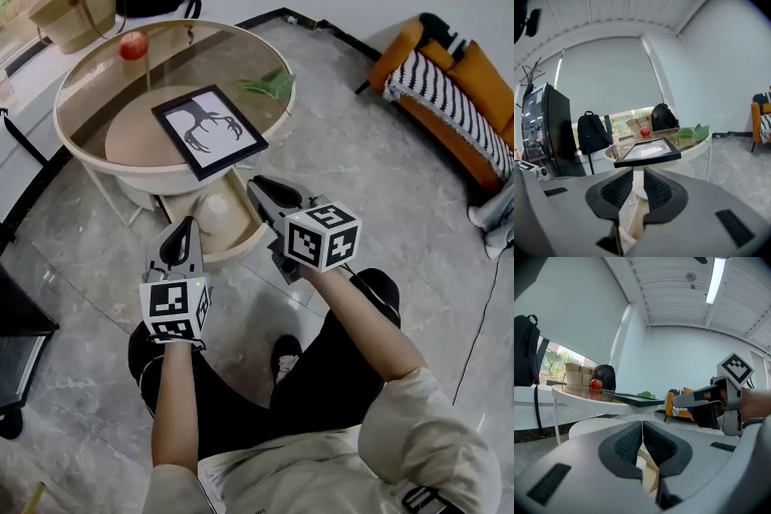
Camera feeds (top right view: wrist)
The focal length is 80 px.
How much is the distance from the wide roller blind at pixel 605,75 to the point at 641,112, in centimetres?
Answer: 81.1
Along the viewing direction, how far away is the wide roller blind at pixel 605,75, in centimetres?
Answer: 96.9
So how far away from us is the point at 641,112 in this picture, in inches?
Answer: 46.1
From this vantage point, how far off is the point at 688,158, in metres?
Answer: 0.173
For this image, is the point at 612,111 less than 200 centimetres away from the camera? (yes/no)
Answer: yes
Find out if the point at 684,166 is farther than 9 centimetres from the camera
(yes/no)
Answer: yes
